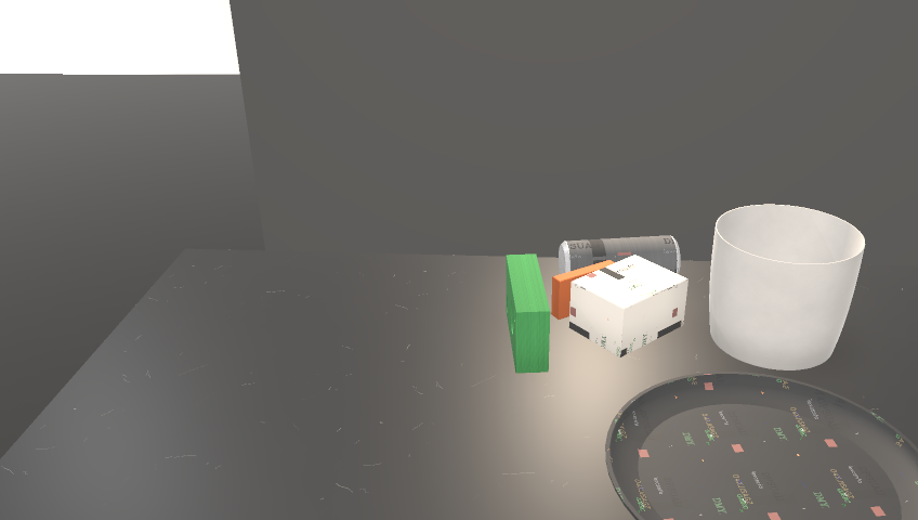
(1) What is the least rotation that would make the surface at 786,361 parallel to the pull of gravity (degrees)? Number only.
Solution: 9
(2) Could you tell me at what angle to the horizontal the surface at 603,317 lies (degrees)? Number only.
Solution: 90
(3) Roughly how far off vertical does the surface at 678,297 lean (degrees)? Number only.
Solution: 0
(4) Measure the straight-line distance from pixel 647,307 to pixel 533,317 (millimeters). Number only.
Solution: 129
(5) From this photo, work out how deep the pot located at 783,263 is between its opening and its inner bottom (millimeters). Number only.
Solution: 120
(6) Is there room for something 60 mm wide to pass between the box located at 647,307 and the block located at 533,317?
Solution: No
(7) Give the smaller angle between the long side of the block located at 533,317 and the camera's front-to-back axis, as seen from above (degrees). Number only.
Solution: 1
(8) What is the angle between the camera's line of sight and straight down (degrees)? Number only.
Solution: 63
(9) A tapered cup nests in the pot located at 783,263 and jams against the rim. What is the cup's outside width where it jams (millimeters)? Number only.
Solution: 136
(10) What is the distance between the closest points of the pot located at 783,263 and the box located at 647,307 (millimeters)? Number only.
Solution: 22
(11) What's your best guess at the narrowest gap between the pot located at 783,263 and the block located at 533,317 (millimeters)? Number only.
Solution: 171
